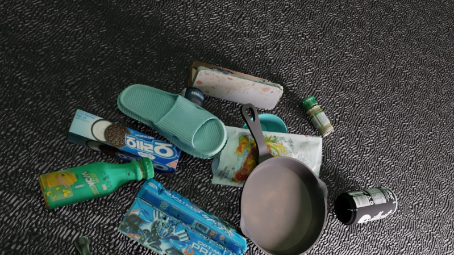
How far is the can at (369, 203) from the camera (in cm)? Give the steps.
Opposite edges: (334, 210), (397, 201)
Actual size ~ 15.7 cm
Size in pixels = sqrt((397 - 334)**2 + (210 - 201)**2) = 64 px
Focal length ~ 520 px
Depth = focal length * actual size / size in pixels = 520 * 15.7 / 64 = 127.6 cm
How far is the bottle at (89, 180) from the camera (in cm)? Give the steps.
Opposite edges: (41, 193), (153, 165)
Actual size ~ 22.2 cm
Size in pixels = sqrt((153 - 41)**2 + (193 - 165)**2) = 115 px
Depth = focal length * actual size / size in pixels = 520 * 22.2 / 115 = 100.4 cm
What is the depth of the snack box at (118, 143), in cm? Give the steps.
Opposite edges: (70, 124), (177, 162)
Actual size ~ 23.6 cm
Size in pixels = sqrt((177 - 70)**2 + (162 - 124)**2) = 114 px
Depth = focal length * actual size / size in pixels = 520 * 23.6 / 114 = 107.6 cm
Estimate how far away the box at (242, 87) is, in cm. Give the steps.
Opposite edges: (190, 75), (279, 99)
Actual size ~ 22.5 cm
Size in pixels = sqrt((279 - 190)**2 + (99 - 75)**2) = 92 px
Depth = focal length * actual size / size in pixels = 520 * 22.5 / 92 = 127.2 cm
